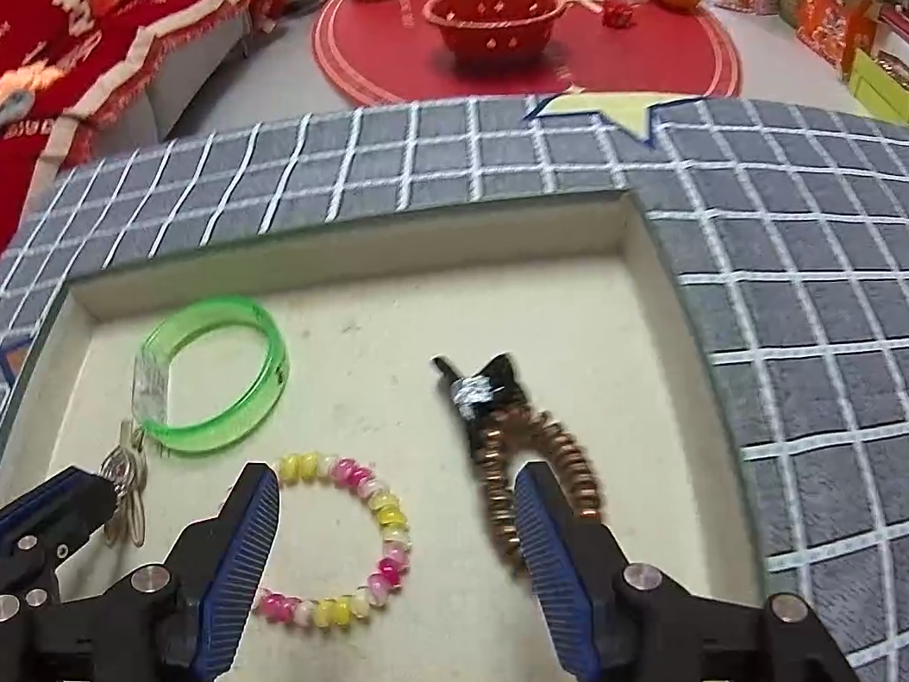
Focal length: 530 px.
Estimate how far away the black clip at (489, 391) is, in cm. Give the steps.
True size: about 2.4 cm
Opposite edges: (454, 407), (516, 380)
Size in the image = sqrt((516 - 454)^2 + (407 - 380)^2) = 68 px
Distance = focal length * true size / size in the image = 530 * 2.4 / 68 = 18.7 cm
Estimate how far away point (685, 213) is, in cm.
23.5
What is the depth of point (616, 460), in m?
0.172
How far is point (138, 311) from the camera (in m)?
0.261
